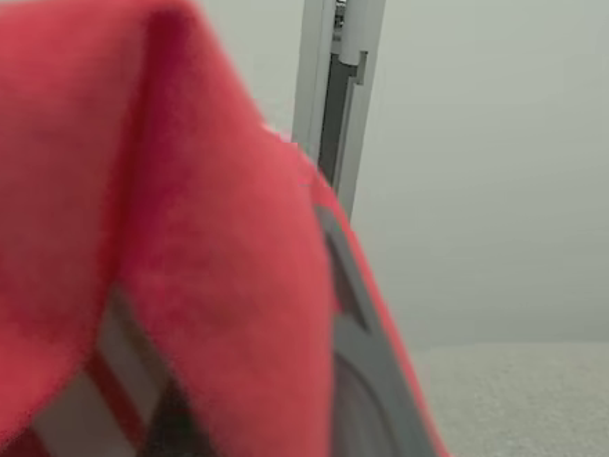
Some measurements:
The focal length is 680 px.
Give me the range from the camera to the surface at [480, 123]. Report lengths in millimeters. 705 millimeters.
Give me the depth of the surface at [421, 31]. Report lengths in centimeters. 64.9 centimeters.
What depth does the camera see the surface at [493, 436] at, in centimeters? 38.5 centimeters.
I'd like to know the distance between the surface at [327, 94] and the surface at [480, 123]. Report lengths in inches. 6.6 inches.
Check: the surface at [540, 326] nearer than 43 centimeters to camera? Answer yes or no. No.
